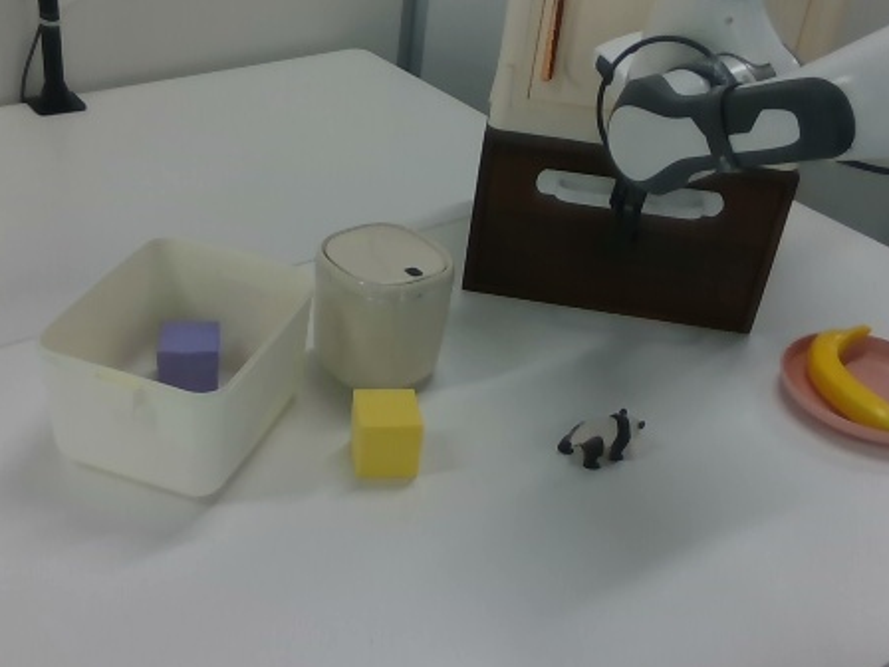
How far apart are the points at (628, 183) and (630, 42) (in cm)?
13.9
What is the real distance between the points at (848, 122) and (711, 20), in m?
0.223
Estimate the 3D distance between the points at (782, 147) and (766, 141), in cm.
1.4
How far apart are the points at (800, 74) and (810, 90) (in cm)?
2.3
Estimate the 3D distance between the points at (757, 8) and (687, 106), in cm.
13.9
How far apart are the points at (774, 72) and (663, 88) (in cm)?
10.3
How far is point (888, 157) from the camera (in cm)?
86.5
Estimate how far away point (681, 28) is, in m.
1.051
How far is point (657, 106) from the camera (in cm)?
99.2
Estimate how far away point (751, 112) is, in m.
0.907
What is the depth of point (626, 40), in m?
1.197
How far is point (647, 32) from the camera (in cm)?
109.4
